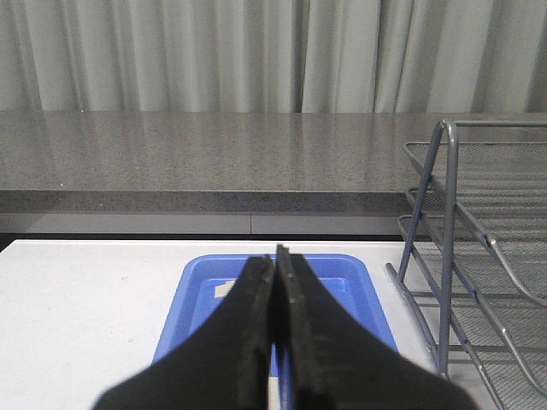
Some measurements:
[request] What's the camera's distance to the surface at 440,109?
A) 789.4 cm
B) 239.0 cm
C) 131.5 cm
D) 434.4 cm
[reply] C
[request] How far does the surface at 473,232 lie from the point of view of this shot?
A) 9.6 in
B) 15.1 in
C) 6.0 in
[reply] B
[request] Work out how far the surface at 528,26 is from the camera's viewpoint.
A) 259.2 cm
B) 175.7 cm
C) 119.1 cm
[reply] C
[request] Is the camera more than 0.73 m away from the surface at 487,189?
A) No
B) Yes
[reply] A
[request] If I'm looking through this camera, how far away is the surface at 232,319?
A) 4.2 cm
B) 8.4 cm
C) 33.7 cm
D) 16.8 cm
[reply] B
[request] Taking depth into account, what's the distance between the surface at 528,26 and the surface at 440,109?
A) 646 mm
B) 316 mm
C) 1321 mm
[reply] B
